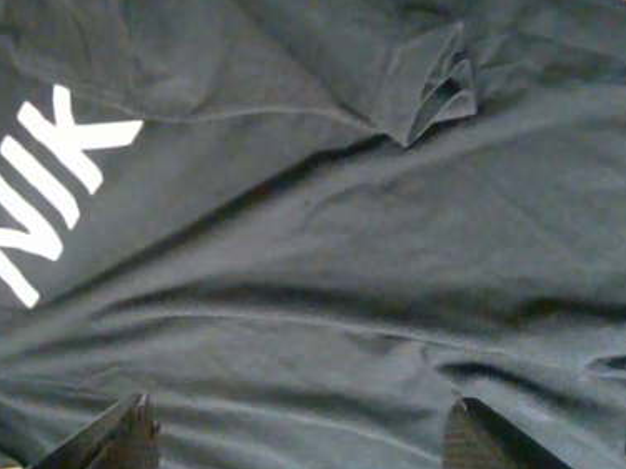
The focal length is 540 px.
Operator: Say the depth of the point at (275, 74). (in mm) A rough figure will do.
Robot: about 306mm
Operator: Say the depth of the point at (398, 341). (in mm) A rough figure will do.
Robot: about 334mm
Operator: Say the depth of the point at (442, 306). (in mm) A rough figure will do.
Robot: about 324mm
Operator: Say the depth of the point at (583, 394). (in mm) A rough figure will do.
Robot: about 314mm
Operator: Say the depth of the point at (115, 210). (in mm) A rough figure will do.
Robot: about 369mm
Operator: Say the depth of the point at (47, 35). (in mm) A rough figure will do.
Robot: about 346mm
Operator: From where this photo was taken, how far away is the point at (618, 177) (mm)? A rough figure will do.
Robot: about 288mm
